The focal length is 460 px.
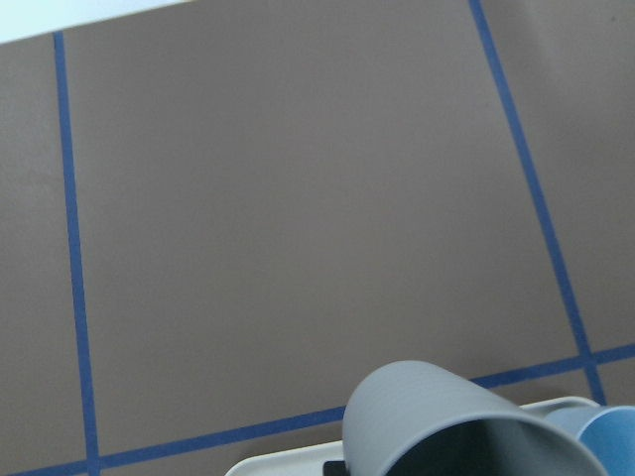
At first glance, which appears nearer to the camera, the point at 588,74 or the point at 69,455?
the point at 69,455

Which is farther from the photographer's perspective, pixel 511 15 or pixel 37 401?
pixel 511 15

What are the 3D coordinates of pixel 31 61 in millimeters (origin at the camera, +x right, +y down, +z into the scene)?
(-282, -176, 452)

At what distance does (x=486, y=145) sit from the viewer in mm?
406

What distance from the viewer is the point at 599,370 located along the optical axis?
0.360 m

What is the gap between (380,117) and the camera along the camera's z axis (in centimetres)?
41.8

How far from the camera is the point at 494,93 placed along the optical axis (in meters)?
0.416

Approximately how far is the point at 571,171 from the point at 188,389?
14.60 inches

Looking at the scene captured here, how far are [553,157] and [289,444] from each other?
1.072ft

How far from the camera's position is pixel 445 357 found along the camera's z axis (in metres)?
0.369

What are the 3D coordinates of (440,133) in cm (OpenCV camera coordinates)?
(10.9, -9.6, 41.1)

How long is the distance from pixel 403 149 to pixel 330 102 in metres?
0.080

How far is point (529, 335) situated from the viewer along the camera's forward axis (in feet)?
1.209

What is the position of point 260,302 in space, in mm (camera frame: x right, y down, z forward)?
(-48, 52, 387)

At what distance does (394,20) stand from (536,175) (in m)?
0.196

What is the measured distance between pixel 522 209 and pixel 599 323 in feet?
0.357

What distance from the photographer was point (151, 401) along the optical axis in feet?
1.227

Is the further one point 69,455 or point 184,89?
point 184,89

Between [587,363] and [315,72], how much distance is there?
339 millimetres

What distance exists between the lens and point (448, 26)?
0.434 meters

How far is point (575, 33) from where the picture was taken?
0.425 m
